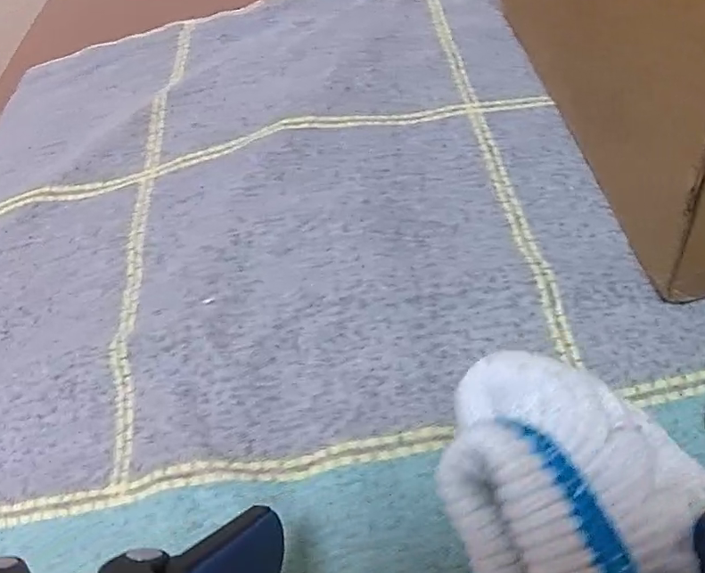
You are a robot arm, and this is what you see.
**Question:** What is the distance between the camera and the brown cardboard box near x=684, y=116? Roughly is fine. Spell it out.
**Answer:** fifteen centimetres

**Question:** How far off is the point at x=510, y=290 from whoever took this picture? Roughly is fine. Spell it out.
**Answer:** twenty-one centimetres

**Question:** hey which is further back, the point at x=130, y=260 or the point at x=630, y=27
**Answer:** the point at x=130, y=260

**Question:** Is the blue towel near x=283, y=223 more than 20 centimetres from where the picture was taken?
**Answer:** yes

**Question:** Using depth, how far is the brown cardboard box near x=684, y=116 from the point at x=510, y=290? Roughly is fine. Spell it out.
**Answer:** eight centimetres

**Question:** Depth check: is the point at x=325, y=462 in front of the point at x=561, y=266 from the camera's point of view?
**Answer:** yes

